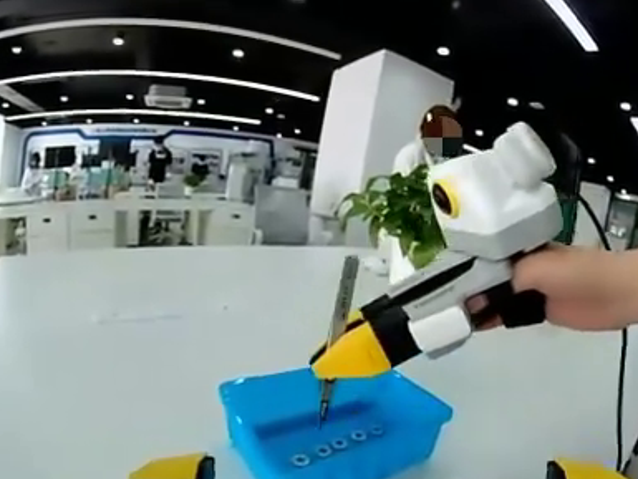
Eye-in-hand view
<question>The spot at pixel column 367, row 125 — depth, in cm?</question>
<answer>about 308.9 centimeters</answer>
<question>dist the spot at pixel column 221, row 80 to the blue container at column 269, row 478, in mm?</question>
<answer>about 5000 millimeters</answer>
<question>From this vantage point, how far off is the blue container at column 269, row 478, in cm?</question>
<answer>about 18.3 centimeters</answer>
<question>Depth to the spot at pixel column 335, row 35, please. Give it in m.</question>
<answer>about 3.057 meters</answer>
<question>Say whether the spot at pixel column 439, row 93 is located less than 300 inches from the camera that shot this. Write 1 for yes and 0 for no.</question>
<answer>1</answer>
